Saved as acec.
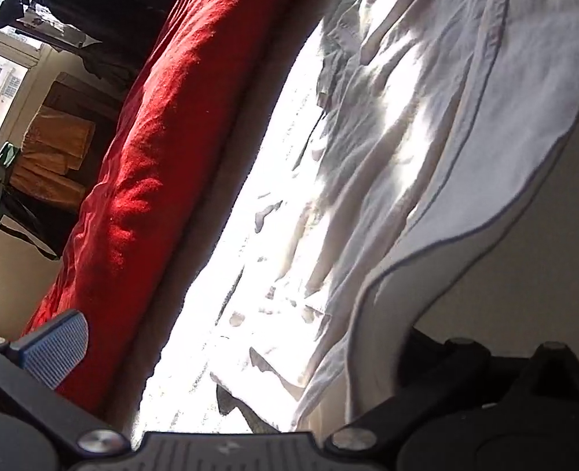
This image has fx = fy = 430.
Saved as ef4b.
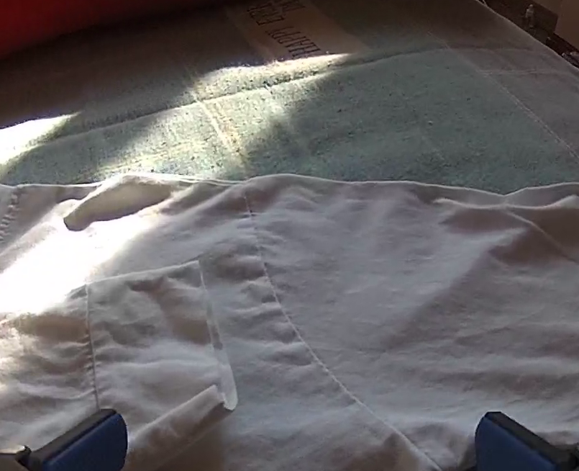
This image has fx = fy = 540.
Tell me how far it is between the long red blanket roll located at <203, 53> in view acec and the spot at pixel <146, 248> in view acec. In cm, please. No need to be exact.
28 centimetres
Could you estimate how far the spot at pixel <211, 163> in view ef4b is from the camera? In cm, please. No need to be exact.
30 centimetres
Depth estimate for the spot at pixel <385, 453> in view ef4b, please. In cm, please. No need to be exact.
17 centimetres
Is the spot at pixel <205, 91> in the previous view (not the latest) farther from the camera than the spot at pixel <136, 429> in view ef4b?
yes
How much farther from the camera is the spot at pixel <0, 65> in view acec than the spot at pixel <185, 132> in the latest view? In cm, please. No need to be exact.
145 centimetres
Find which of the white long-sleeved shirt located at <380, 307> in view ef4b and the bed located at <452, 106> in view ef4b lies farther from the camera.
the bed
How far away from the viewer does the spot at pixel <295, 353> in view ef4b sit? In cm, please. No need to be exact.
21 centimetres
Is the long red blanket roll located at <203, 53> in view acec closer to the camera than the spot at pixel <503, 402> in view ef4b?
no
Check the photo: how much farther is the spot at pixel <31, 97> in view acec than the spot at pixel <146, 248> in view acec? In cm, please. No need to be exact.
128 centimetres
